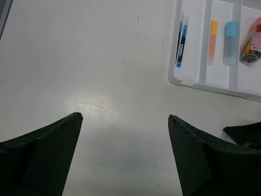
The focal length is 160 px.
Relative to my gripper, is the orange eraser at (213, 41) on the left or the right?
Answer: Right, I think.
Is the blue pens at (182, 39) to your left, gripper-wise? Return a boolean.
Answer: False
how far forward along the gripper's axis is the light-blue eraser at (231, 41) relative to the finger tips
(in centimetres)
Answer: Estimated 29.5 centimetres.
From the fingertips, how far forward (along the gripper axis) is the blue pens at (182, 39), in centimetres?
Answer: The blue pens at (182, 39): 29.2 centimetres.
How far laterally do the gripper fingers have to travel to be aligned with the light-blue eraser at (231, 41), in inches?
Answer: 10.3 inches right to line up with the light-blue eraser at (231, 41).
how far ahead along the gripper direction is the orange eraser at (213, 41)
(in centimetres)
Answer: Around 29.1 centimetres forward.
